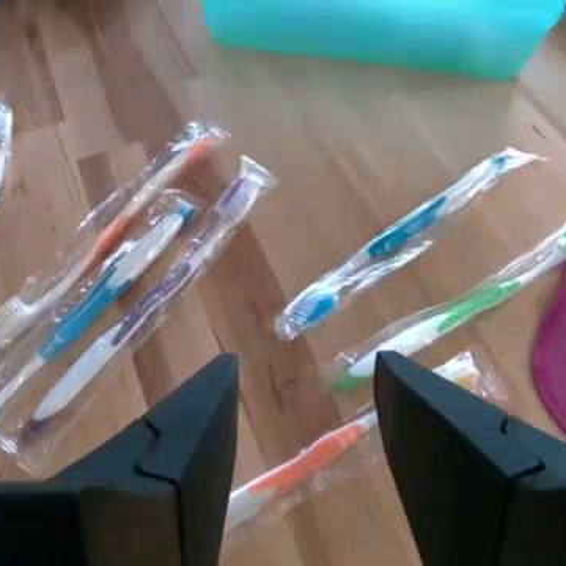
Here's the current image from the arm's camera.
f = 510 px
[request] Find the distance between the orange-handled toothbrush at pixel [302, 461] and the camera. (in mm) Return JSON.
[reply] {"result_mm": 236}
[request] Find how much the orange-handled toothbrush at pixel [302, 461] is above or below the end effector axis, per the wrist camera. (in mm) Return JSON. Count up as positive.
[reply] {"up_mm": -105}
